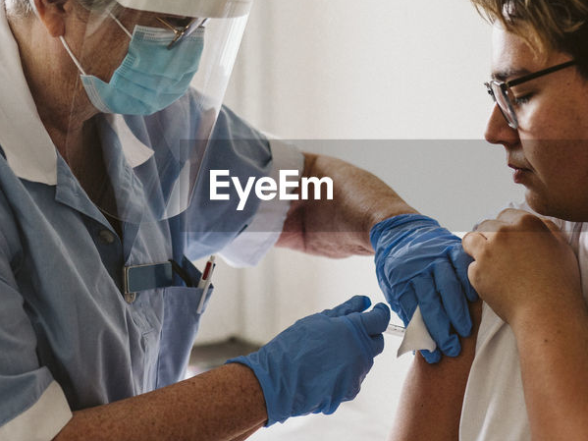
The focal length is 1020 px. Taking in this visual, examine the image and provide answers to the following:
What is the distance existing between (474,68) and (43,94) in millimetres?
1161

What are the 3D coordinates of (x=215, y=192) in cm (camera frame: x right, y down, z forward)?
(-13, -5, 170)

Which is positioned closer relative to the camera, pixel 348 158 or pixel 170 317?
pixel 170 317

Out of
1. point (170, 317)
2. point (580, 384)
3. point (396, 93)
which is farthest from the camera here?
point (396, 93)

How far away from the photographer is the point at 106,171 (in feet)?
4.91

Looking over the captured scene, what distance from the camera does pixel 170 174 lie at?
1556 mm

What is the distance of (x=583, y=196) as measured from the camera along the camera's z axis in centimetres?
114

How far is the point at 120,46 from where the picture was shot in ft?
4.20

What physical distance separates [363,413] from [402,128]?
0.71m

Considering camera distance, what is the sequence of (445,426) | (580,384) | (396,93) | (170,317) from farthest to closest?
(396,93)
(170,317)
(445,426)
(580,384)

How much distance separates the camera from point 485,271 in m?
1.18

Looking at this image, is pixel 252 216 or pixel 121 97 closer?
pixel 121 97

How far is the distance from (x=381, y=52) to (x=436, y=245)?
1.22 m

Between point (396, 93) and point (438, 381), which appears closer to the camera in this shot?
point (438, 381)

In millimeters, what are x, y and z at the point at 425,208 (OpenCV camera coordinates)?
(322, -29, 2478)

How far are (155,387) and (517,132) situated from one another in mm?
718

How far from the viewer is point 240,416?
127 cm

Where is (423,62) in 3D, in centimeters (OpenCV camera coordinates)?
(31, -38, 241)

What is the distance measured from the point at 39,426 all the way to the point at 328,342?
0.39m

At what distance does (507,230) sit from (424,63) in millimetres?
1254

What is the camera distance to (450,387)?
127cm

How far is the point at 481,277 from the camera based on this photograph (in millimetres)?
1183

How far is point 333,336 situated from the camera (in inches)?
54.2
